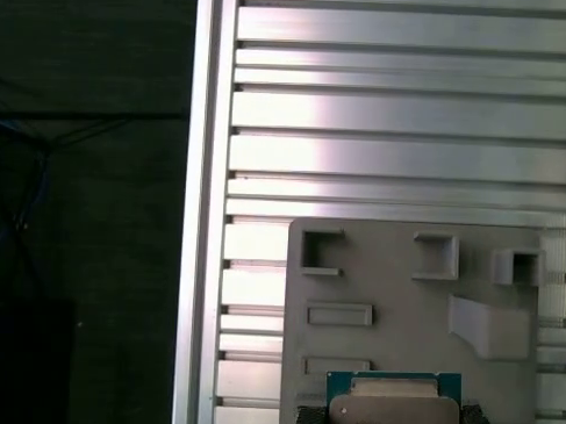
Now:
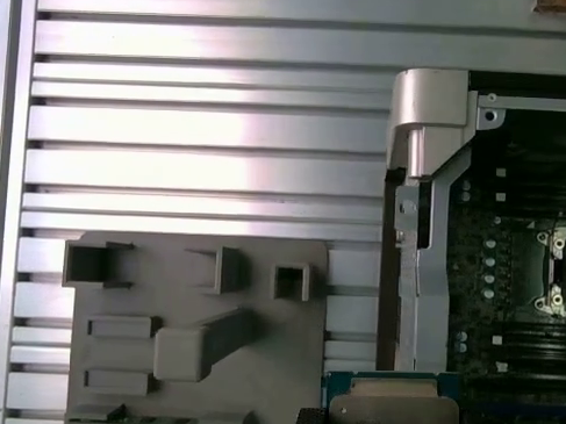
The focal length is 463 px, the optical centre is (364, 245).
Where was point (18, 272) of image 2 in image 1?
[223, 259]
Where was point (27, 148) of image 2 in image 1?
[231, 134]
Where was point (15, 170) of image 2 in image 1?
[219, 156]
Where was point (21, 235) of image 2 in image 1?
[226, 222]
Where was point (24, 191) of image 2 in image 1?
[229, 177]
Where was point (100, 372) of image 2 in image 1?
[318, 360]
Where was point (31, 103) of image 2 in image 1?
[234, 90]
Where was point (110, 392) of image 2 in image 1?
hidden
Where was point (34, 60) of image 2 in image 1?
[236, 47]
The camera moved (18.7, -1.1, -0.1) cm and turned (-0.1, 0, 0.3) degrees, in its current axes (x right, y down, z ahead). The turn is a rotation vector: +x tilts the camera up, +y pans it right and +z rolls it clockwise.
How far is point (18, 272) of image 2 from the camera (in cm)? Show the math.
In image 1: (223, 259)
Lens distortion: too large to triangulate
Depth by eye ≈ 41.0 cm
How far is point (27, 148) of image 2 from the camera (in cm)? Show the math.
In image 1: (231, 134)
Lens distortion: too large to triangulate
Depth by eye ≈ 41.4 cm
